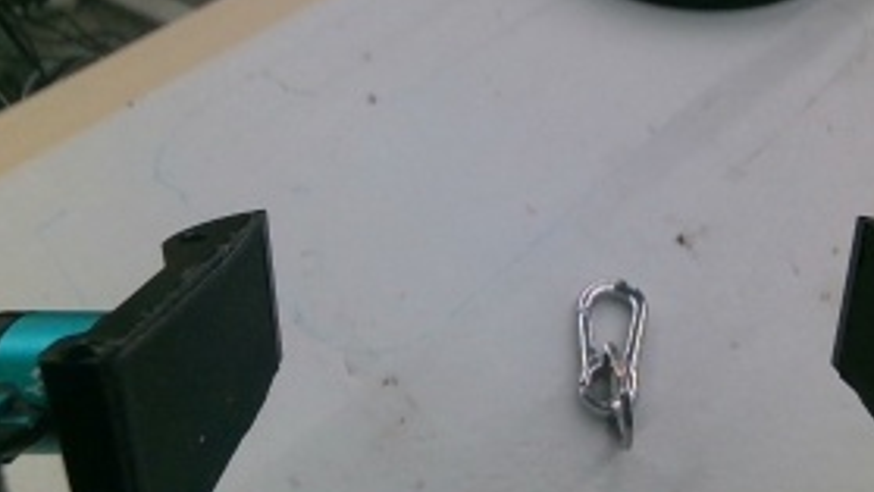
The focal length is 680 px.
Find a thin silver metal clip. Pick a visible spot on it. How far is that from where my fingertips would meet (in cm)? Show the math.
Where the fingertips would meet: pixel (551, 250), depth ≈ 11.2 cm
Thin silver metal clip: pixel (612, 365), depth ≈ 21.6 cm
Forward = object depth - fingertip depth = 21.6 - 11.2 = 10.4 cm
Right of the fingertips ≈ 3.0 cm
Down from the fingertips ≈ 4.3 cm
Distance = √(forward² + right² + down²) = √(10.4² + 3.0² + 4.3²) = 11.6 cm
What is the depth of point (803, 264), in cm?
23.4
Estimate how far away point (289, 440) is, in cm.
21.0
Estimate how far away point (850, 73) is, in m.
0.294
